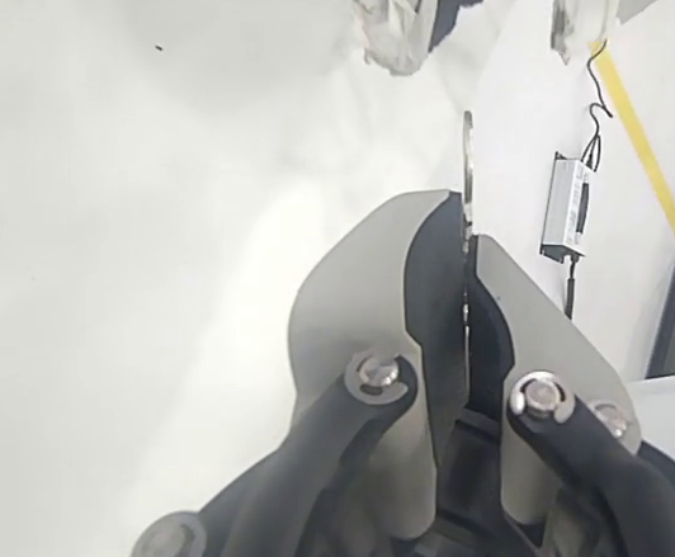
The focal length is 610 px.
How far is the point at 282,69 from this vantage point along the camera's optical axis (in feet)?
0.809

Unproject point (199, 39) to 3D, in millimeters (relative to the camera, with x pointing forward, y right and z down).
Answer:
(223, -48, -84)

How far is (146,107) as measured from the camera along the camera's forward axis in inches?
8.41

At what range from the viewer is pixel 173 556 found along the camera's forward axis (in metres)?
0.083

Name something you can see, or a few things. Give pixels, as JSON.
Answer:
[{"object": "thin metal key", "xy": [466, 161]}]

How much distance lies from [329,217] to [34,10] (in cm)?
12.8

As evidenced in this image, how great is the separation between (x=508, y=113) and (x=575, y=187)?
0.300m

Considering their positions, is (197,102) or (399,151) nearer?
(197,102)

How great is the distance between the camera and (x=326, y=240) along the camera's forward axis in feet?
0.894

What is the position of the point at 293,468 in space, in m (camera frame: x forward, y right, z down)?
(0.084, -0.005, 0.025)

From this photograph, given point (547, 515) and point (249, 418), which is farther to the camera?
point (249, 418)

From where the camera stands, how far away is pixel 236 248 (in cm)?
24.3

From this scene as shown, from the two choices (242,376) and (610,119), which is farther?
(610,119)

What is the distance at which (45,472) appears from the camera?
20.6cm

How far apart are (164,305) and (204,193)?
0.041m

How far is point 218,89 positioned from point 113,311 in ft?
0.278

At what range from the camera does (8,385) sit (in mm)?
197

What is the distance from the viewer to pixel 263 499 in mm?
83
